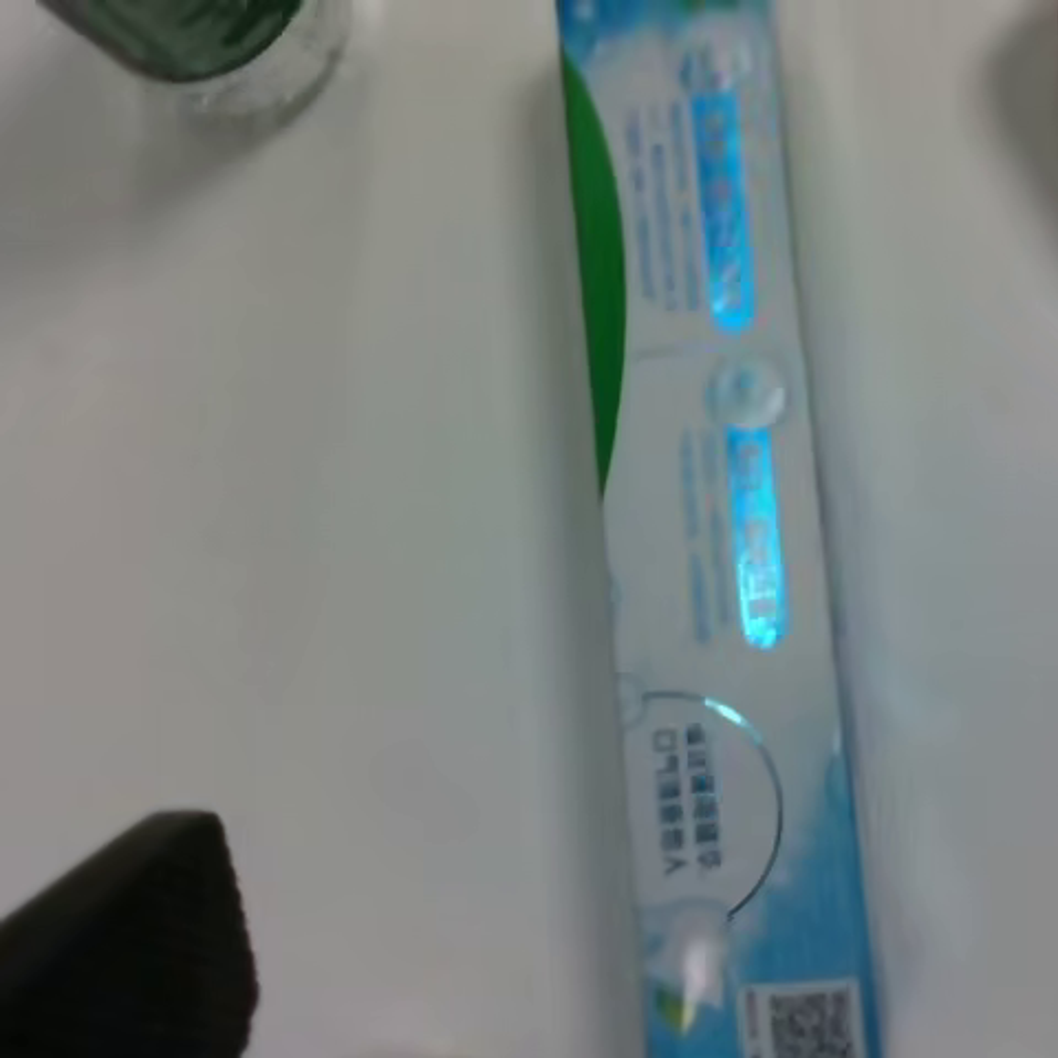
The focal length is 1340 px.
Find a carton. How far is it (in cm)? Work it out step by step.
Location: (706, 510)
Endpoints: (604, 538), (821, 520)
Size in pixels = sqrt((821 - 604)^2 + (538 - 520)^2) = 218 px
Real size ≈ 4.4 cm
Depth = focal length * real size / size in pixels = 1340 * 4.4 / 218 = 27.0 cm
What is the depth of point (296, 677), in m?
0.322
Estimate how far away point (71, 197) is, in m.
0.353
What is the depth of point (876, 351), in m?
0.310
